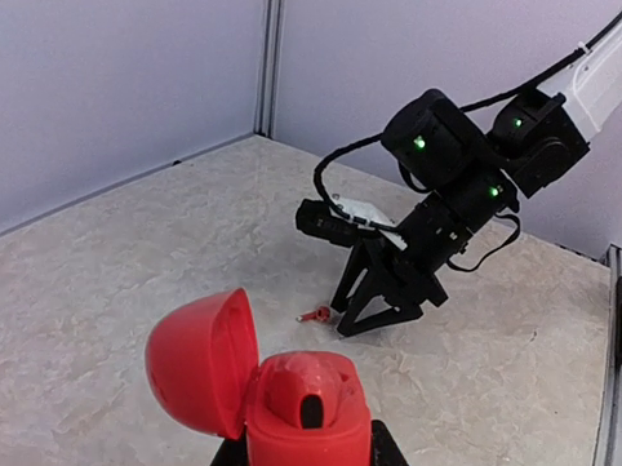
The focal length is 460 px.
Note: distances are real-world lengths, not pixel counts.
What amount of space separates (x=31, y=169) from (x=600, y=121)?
682 millimetres

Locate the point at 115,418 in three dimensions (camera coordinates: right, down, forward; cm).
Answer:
(-15.7, 15.2, 32.7)

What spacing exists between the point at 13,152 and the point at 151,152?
0.857ft

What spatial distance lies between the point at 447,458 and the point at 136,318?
1.045 feet

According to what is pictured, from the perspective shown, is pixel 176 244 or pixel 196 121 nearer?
pixel 176 244

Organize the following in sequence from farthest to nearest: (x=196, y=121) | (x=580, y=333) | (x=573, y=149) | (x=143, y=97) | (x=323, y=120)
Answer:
(x=323, y=120) > (x=196, y=121) > (x=143, y=97) > (x=580, y=333) > (x=573, y=149)

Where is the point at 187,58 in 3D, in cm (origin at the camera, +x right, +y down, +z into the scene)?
(-21.3, -30.1, 73.1)

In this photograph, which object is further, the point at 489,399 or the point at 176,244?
the point at 176,244

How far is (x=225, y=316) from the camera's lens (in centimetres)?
7.5

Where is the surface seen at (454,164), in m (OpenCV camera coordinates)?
(0.119, -0.056, 0.362)

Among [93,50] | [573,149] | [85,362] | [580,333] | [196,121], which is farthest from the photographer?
[196,121]

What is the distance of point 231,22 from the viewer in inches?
30.78

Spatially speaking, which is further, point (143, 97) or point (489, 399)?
point (143, 97)

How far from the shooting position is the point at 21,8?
448mm

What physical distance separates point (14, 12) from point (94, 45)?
0.461 ft

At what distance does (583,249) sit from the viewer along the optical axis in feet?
2.33

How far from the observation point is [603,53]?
30.2 cm

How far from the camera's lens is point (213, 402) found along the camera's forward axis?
0.212 feet

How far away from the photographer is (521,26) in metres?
0.62

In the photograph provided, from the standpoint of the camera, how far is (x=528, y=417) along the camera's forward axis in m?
0.37

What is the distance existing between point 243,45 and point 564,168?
0.68 metres

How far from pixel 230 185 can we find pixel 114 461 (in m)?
0.48

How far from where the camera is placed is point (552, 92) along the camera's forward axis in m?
0.32
